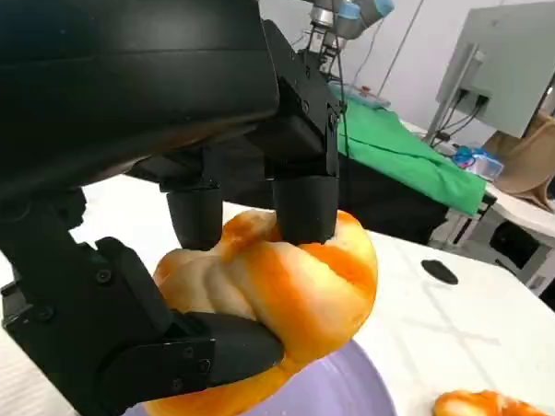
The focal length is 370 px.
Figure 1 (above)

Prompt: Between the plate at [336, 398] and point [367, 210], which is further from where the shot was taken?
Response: Point [367, 210]

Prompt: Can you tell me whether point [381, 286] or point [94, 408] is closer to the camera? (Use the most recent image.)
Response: Point [94, 408]

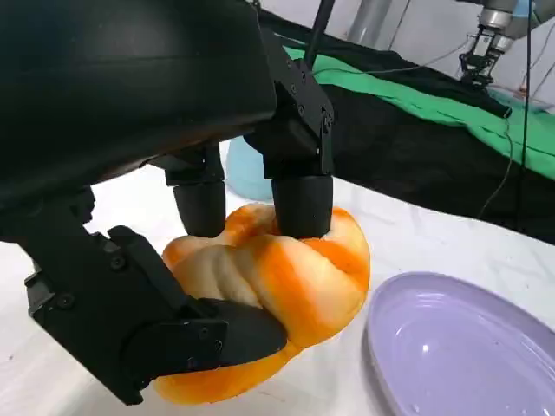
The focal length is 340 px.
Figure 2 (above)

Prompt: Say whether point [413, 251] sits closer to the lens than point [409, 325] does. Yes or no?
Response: No

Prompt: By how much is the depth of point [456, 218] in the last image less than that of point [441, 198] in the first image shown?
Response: 22.4 cm

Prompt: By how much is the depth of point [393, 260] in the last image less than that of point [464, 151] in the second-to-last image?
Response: 73.0 cm

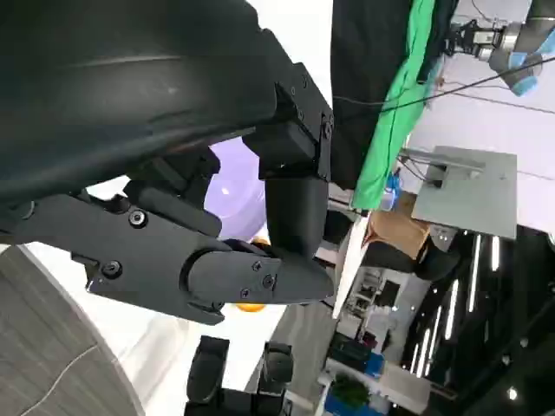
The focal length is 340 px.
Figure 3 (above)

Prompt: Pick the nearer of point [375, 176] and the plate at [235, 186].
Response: The plate at [235, 186]

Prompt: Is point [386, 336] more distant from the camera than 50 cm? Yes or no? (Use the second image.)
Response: No

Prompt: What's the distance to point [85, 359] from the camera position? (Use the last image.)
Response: About 123.3 cm

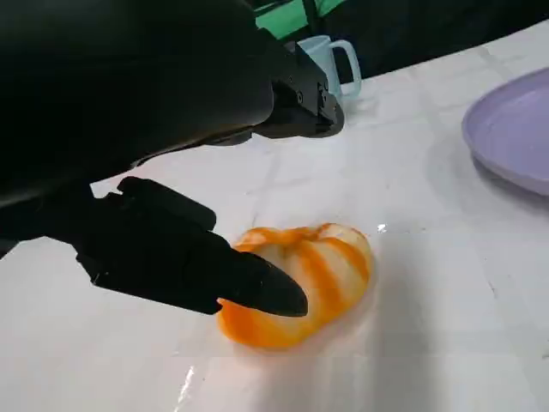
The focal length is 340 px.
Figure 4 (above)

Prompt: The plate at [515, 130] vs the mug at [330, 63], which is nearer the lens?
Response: The plate

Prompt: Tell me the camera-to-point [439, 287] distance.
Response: About 19.3 cm

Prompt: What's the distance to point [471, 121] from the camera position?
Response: About 26.5 cm

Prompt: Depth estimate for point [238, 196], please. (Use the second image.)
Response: About 39.3 cm

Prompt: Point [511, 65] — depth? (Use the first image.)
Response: About 102.3 cm

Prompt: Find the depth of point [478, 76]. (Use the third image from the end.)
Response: About 104.9 cm

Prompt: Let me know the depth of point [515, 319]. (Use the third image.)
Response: About 332.9 cm

